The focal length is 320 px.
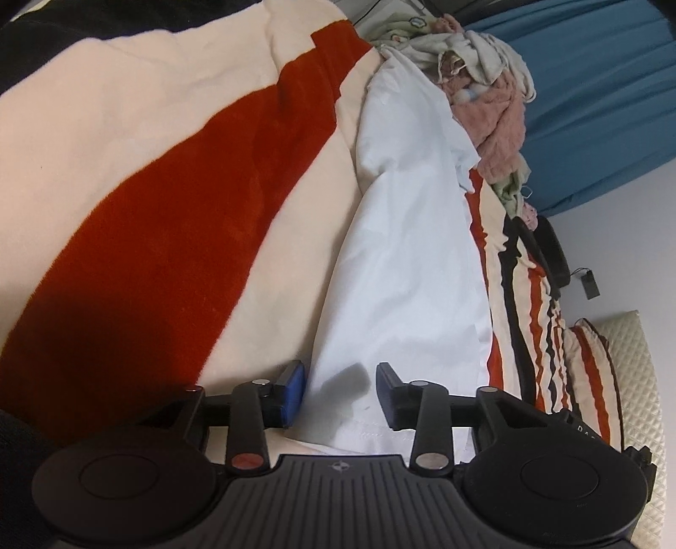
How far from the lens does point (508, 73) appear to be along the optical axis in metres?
0.900

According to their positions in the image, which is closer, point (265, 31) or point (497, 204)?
point (265, 31)

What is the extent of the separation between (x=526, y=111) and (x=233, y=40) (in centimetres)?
176.6

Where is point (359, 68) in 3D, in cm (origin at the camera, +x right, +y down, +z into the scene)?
(3.1, -36.5, 41.3)

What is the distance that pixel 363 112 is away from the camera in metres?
0.339

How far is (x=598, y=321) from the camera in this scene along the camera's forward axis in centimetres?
127.5

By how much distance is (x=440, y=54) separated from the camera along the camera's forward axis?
34.79 inches

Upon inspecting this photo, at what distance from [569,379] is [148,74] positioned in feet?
4.696

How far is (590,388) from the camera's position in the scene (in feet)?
3.092

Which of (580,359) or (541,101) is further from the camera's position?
(541,101)

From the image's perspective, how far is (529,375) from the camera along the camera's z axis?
0.517 meters

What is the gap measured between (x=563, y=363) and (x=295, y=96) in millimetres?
1275

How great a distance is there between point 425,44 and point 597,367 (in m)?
1.520

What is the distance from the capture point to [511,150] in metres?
1.096

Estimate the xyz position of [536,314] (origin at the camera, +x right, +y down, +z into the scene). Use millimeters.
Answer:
(544, 59, 747)

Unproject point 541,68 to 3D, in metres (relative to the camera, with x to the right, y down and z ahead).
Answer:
(1.061, -1.187, 1.068)

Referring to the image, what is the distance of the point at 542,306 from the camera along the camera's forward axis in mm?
801

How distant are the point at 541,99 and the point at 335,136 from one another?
1731 mm

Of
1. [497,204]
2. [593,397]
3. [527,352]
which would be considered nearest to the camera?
[527,352]

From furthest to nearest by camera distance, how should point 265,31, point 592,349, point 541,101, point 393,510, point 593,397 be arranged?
point 541,101 > point 592,349 > point 593,397 > point 265,31 > point 393,510

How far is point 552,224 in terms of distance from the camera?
177.7cm

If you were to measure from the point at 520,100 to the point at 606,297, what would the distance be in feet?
3.815

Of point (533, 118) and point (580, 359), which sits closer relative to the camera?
point (580, 359)
